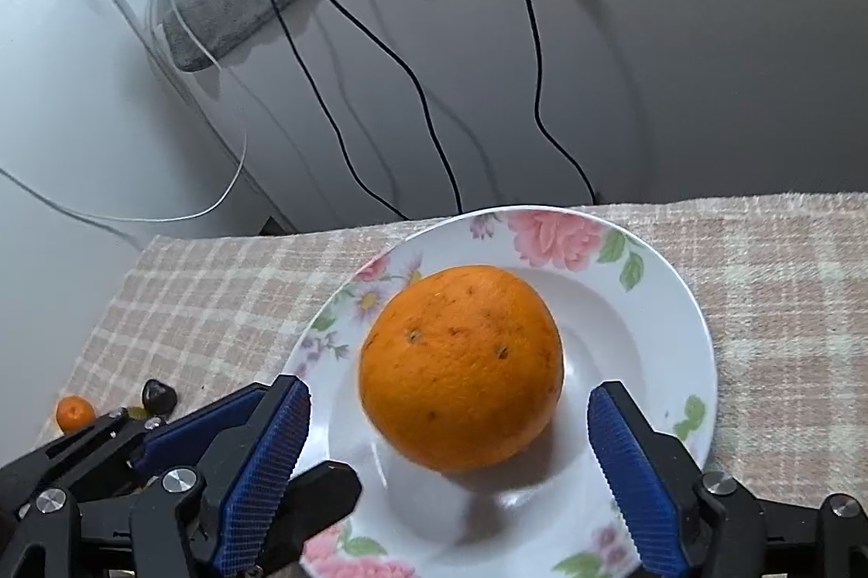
Q: Would you mind estimating how wide the orange located at (461,367) is, in millimeters? Leave out the unit.
A: 70
Q: Compute the depth of the flowered plate located at (667,309) in camera coordinates. In millimeters, please. Leave out the unit.
A: 157
Q: depth of the orange located at (461,367)
In millimeters, please. Leave out the unit.
A: 140
